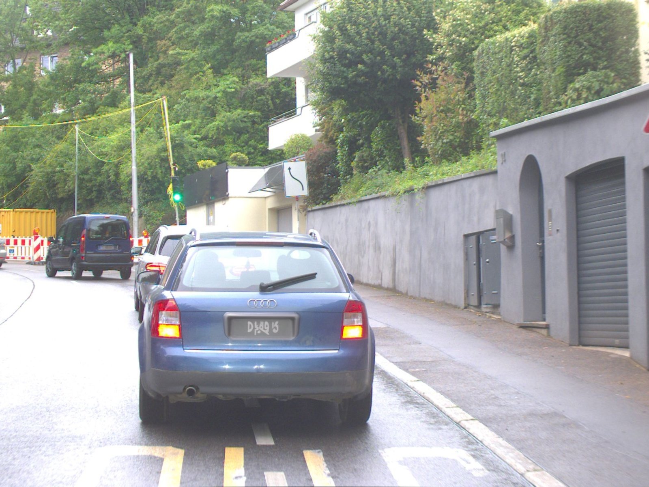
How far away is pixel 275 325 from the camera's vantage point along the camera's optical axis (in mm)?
9447

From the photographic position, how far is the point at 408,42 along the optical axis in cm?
3006

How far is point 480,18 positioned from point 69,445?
19.0 meters

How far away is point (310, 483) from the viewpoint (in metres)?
8.26

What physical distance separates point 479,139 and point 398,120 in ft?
18.8

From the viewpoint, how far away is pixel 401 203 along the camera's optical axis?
27.5 m

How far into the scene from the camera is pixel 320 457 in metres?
9.19

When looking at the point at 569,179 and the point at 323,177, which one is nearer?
the point at 569,179

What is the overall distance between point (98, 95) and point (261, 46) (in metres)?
9.58

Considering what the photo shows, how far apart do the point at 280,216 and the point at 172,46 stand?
66.8 ft

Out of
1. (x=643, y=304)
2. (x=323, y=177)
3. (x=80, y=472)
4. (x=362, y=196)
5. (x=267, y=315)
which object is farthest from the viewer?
(x=323, y=177)

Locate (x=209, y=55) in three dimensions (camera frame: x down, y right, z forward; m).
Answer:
(-8.17, -5.06, 60.76)

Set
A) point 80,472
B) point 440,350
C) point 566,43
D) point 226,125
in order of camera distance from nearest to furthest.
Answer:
point 80,472, point 440,350, point 566,43, point 226,125

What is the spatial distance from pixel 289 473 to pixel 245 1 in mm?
53966

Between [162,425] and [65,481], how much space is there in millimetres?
1672

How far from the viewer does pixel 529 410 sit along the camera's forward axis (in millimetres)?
11149

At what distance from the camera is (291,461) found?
9087 mm

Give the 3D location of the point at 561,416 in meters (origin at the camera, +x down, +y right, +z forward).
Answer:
(1.32, 1.82, 10.73)

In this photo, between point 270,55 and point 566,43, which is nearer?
point 566,43

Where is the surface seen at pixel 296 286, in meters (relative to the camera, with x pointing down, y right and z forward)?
(0.30, -0.19, 9.63)

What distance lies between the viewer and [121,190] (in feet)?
198

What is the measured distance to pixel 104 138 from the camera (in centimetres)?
6250

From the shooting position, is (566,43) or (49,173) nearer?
(566,43)
